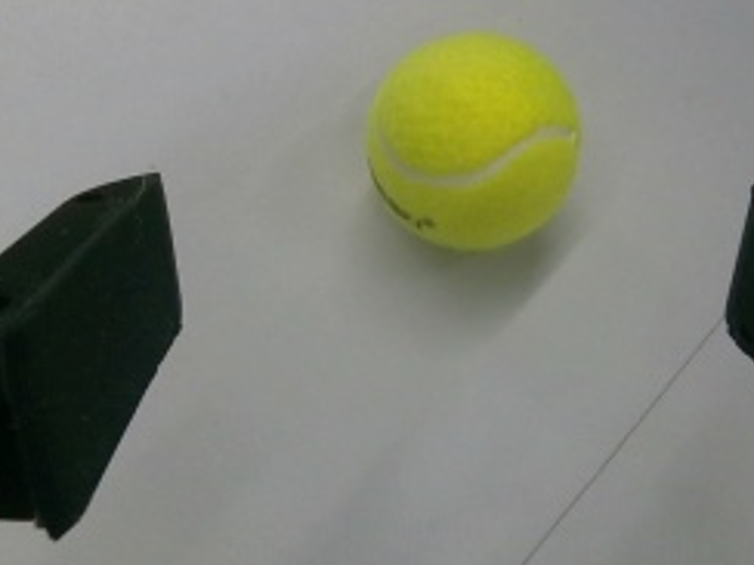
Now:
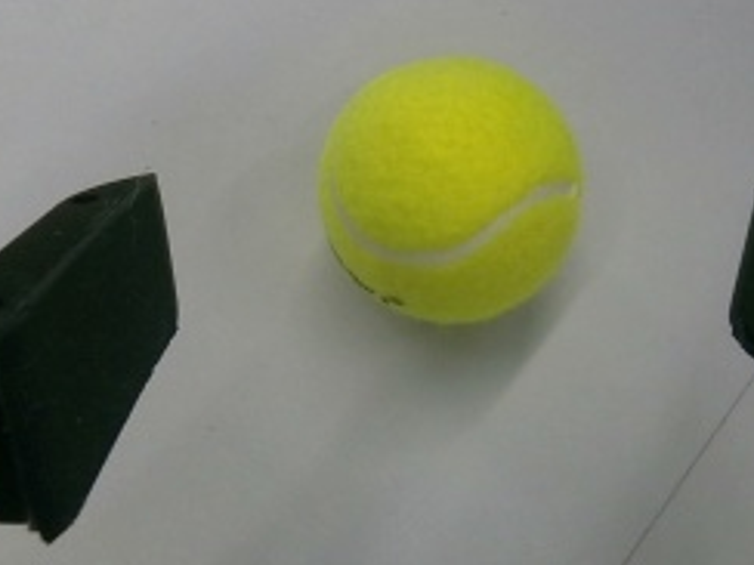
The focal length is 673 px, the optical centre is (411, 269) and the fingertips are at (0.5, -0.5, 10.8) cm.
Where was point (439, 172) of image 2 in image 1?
[466, 110]
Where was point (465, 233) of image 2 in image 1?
[486, 158]
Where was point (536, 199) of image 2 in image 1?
[542, 137]
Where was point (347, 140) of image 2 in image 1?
[394, 91]
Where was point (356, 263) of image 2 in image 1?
[397, 190]
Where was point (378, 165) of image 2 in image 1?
[418, 106]
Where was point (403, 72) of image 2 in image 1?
[439, 40]
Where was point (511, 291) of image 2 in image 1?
[523, 215]
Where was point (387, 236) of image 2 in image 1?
[424, 163]
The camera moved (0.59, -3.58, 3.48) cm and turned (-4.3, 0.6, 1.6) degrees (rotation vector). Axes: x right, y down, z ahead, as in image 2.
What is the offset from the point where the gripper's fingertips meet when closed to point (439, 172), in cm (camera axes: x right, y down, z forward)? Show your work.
Same point in image 1: (466, 110)
Lens distortion: small
With the camera's turn undone = (466, 110) rotated by (4.3, -0.6, -1.6) degrees = (455, 54)
Parallax in y = 54 - 172 = -118 px
Pixels from centre = 54 - 269 = -215 px
Depth = (focal length * move down - pixels from centre * move ahead) / parallax = (673 * (-3.58) - (-215) * 3.48) / (-118) = (-2409.34 - (-748.2)) / (-118) = -1661.14 / (-118) = 14.1 cm
Right of the camera = (x - centre x) * depth / focal length = (439 - 411) * 14.1 / 673 = 0.6 cm
Down from the camera = (y - centre y) * depth / focal length = (172 - 269) * 14.1 / 673 = -2.0 cm
Offset = (right, down, depth) - fingertips = (0.6, -2.0, 14.1) - (0.5, -0.5, 10.8) = (0.1, -1.5, 3.3) cm
Would closing now pinch that exact spot? no
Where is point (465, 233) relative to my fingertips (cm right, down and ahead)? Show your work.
Same point in image 1: (486, 158)
Lens distortion: small
With the camera's turn undone = (486, 158) rotated by (4.3, -0.6, -1.6) degrees = (476, 104)
Parallax in y = 104 - 233 = -129 px
Pixels from centre = 104 - 269 = -165 px
Depth = (focal length * move down - pixels from centre * move ahead) / parallax = (673 * (-3.58) - (-165) * 3.48) / (-129) = (-2409.34 - (-574.2)) / (-129) = -1835.14 / (-129) = 14.2 cm
Right of the camera = (x - centre x) * depth / focal length = (465 - 411) * 14.2 / 673 = 1.1 cm
Down from the camera = (y - centre y) * depth / focal length = (233 - 269) * 14.2 / 673 = -0.8 cm
Offset = (right, down, depth) - fingertips = (1.1, -0.8, 14.2) - (0.5, -0.5, 10.8) = (0.6, -0.3, 3.4) cm
Would closing now pinch that exact spot? no
